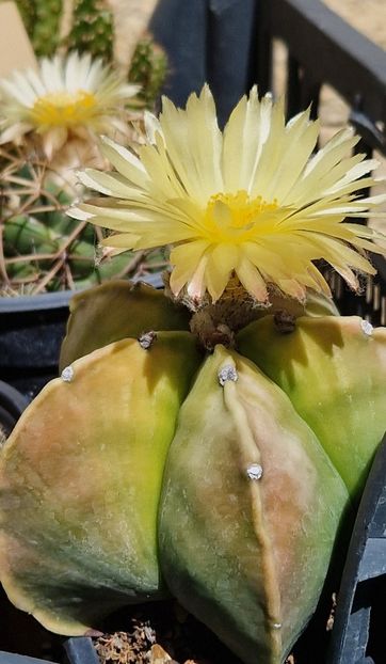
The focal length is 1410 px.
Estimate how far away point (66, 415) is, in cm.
28.4
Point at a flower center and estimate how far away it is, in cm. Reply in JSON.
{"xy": [235, 216], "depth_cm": 28.5}
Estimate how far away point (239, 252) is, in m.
0.28
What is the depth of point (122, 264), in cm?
42.5
